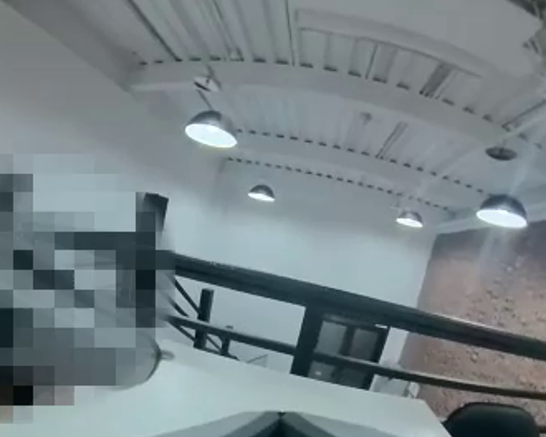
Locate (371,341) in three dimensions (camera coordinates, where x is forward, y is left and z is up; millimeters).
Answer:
(5061, -2314, -2773)

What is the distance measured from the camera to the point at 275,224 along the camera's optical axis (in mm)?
5755

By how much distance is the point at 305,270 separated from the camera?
5.583m

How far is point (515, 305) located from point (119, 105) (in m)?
5.951

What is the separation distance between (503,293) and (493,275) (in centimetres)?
42.6

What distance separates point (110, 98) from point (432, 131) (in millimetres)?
4002

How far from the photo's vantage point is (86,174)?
260.4 cm

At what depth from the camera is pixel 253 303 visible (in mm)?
4969

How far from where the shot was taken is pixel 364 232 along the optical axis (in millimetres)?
5593

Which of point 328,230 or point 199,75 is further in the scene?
point 328,230

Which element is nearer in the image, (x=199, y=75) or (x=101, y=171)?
(x=199, y=75)

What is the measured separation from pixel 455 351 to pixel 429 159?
11.004ft

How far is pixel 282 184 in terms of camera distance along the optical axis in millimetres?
5855

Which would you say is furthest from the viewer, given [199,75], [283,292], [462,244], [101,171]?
[462,244]

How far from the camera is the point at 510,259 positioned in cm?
297.1

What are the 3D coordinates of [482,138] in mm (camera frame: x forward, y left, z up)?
(2316, -2235, 1011)

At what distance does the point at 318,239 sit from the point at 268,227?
1156 millimetres

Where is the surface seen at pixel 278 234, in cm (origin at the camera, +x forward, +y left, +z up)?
(572.3, -13.0, -34.8)

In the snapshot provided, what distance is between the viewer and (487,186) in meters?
3.707

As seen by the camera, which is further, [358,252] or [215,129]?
[358,252]

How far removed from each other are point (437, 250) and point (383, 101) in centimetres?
440.9

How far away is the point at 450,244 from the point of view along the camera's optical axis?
484.8cm

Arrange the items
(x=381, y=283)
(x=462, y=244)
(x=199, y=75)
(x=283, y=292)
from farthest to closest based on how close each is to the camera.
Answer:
(x=381, y=283) > (x=462, y=244) > (x=199, y=75) > (x=283, y=292)
